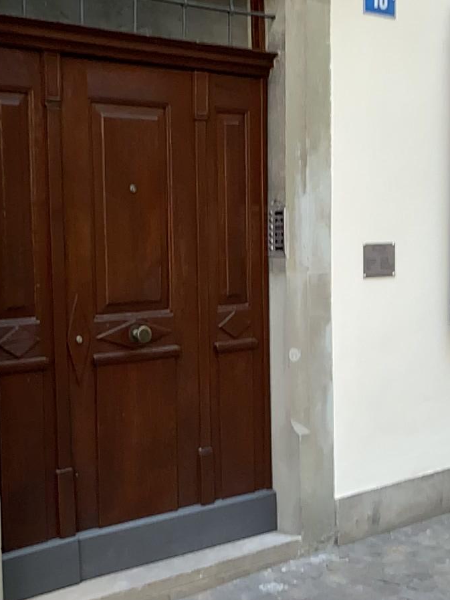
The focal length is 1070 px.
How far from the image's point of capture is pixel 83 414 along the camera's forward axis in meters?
3.88

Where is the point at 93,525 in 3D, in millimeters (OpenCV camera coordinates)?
(-480, 824, 3936)

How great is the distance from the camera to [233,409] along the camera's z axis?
436 cm

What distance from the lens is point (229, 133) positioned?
427 centimetres

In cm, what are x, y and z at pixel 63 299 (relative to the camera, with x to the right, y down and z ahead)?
(-57, 0, 379)

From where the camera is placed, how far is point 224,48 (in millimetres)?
4193

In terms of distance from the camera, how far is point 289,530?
14.8 feet

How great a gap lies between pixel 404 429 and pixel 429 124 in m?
1.40

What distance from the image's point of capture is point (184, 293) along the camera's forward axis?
13.7ft

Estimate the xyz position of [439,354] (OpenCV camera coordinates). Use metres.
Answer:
(1.00, 0.25, 4.96)

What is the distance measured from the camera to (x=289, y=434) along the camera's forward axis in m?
4.47

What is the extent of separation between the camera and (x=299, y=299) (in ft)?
14.5

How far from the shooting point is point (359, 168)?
14.8ft
